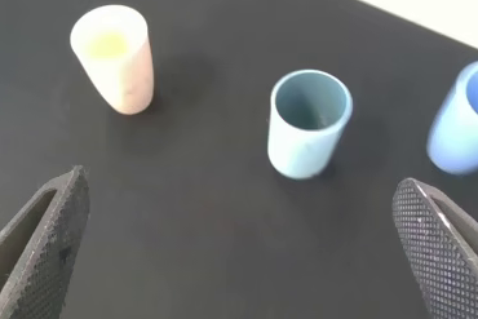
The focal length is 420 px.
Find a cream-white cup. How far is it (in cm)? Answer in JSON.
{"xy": [109, 34], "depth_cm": 44.7}
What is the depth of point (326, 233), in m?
0.434
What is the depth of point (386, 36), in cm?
53.3
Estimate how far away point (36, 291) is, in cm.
9.1
